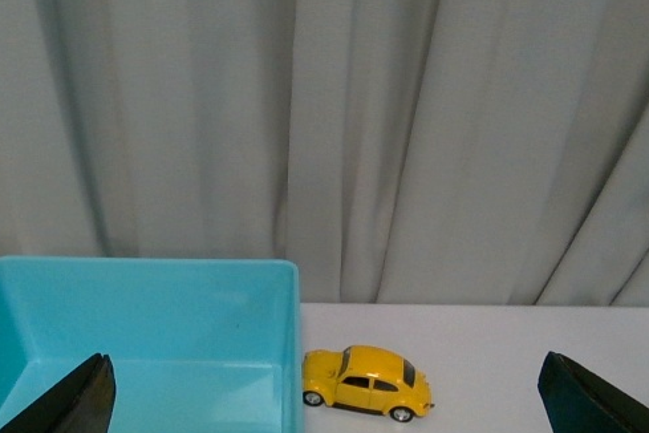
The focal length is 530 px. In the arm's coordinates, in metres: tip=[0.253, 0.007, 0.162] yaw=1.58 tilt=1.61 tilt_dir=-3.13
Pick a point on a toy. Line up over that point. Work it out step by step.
Toy: at (370, 379)
Spot straight below the gripper: below the picture
Error right in the picture ≈ 0.071 m
Error up in the picture ≈ 0.225 m
Picture right, in the arm's axes = (cos(yaw), sin(yaw)) = (cos(1.58), sin(1.58)) = (-0.009, 1.000)
Picture up, in the arm's axes = (-sin(yaw), cos(yaw)) = (-1.000, -0.009)
Move = error right * picture right + error up * picture up = 0.071 * (-0.009, 1.000) + 0.225 * (-1.000, -0.009) = (-0.226, 0.069) m
Goal = tip + move = (0.253, 0.007) + (-0.226, 0.069) = (0.027, 0.076) m
Distance to move = sqrt((-0.226)^2 + 0.069^2) = 0.236 m
Lined up before moving (within 0.02 m)? 0.236 >= 0.02, so no
